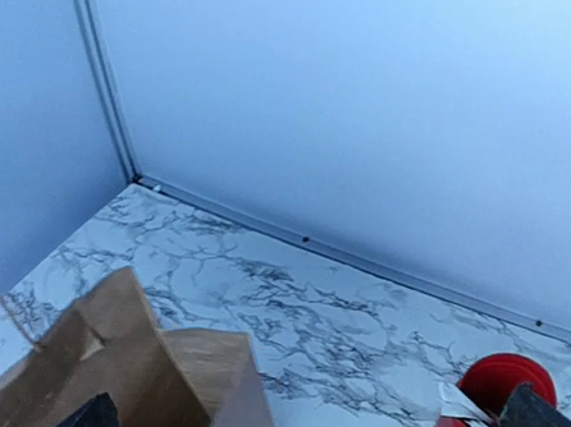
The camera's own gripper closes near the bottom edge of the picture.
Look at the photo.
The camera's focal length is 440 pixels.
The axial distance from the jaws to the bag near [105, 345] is 0.103 m.
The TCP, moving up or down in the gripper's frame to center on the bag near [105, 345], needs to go 0.081 m down.
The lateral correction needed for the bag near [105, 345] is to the left.
